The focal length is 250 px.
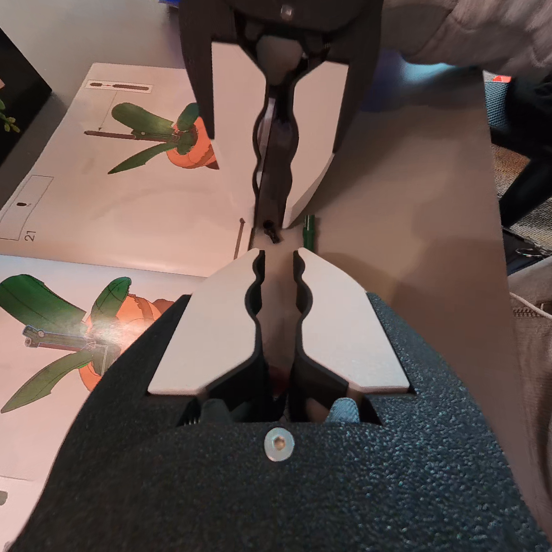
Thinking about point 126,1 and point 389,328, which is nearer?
point 389,328

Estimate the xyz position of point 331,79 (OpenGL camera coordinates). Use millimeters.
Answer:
(29, 100, -125)

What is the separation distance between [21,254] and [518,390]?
0.322m

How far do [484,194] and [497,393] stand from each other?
0.446 feet

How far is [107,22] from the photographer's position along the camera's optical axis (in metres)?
0.254

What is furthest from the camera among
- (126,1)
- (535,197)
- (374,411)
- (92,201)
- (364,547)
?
(535,197)

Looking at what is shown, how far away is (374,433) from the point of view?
5.1 centimetres

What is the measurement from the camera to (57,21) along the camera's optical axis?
0.839 ft

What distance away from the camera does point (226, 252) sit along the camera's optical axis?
0.173 m

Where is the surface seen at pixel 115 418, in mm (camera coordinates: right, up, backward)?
(-36, -33, -60)

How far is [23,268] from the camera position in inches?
6.41

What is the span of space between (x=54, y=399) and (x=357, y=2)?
250 millimetres

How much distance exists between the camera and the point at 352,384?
65mm

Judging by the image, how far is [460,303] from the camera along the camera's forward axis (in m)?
0.159

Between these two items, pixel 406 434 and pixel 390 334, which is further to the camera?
pixel 390 334

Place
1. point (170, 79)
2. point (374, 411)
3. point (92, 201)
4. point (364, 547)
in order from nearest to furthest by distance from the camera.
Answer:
1. point (364, 547)
2. point (374, 411)
3. point (92, 201)
4. point (170, 79)

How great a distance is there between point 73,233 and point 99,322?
0.249 ft

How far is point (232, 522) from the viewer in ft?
0.138

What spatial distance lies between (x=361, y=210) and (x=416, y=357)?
13.3 centimetres

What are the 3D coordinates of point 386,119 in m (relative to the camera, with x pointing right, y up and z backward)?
(0.094, 0.132, -0.207)

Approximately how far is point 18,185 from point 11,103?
6.7 centimetres

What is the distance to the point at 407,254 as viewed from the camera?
0.558 ft
